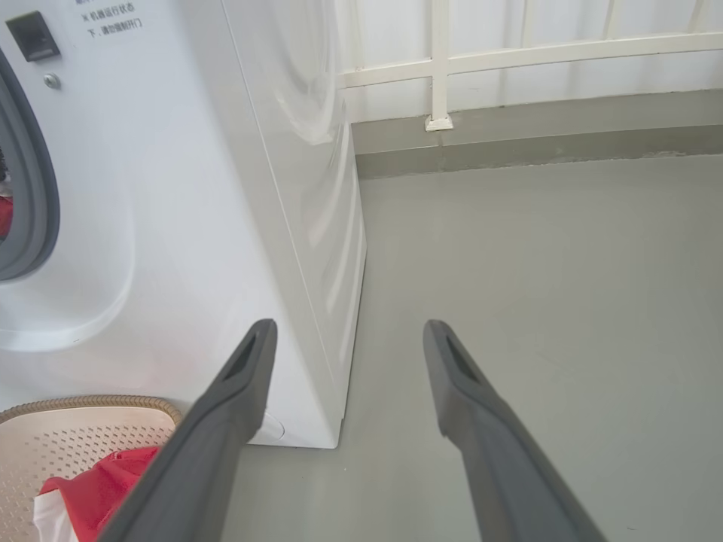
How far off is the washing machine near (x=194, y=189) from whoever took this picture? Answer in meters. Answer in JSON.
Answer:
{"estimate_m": 0.201}
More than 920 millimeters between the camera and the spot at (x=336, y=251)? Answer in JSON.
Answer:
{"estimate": false}
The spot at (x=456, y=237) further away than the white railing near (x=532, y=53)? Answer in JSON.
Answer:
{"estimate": false}
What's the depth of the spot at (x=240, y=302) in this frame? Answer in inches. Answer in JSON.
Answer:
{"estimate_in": 10.2}
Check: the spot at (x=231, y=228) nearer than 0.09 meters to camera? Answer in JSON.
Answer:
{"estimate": false}
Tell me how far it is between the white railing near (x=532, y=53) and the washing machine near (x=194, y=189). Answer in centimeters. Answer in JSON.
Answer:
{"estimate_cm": 87.1}
